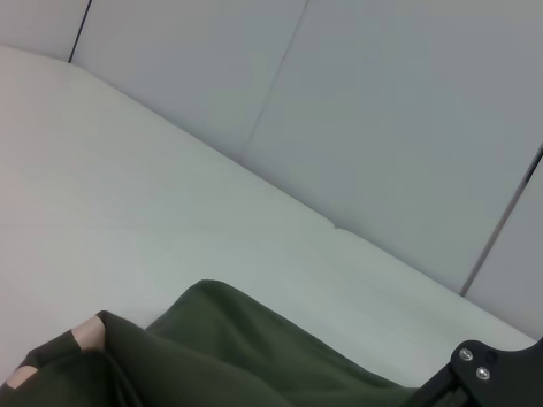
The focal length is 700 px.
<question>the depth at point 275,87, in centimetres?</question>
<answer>102.4cm.</answer>
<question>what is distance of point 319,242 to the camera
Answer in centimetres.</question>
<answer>82.4cm.</answer>
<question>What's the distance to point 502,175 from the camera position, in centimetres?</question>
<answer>84.0cm.</answer>
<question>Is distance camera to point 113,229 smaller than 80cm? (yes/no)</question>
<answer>Yes.</answer>
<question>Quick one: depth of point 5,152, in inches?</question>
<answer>25.2in.</answer>
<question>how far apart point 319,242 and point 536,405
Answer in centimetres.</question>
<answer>55.7cm.</answer>
